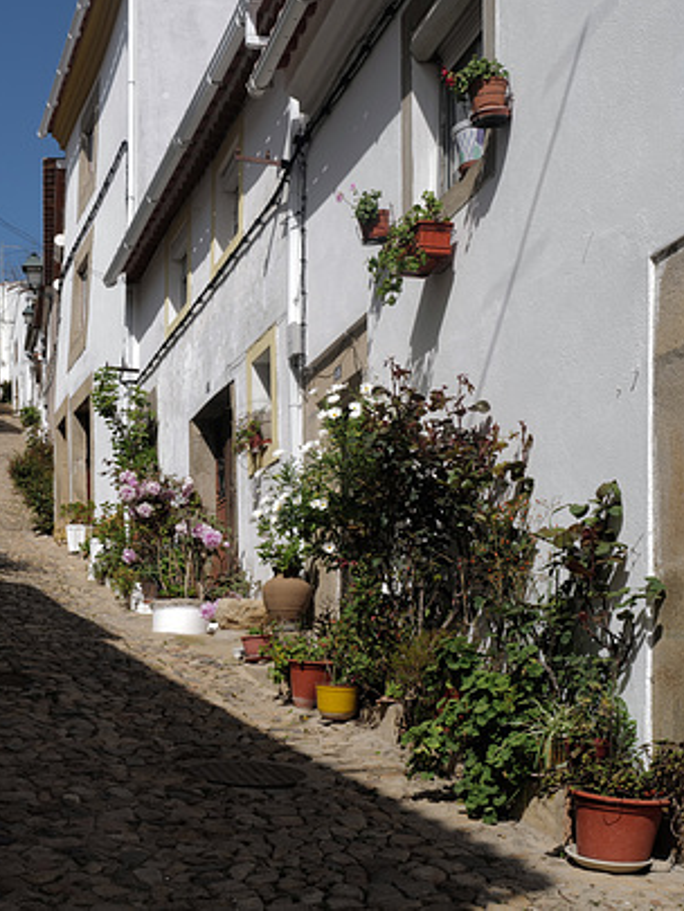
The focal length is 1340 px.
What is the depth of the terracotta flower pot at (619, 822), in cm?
479.7
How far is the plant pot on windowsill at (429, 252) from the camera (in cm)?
732.8
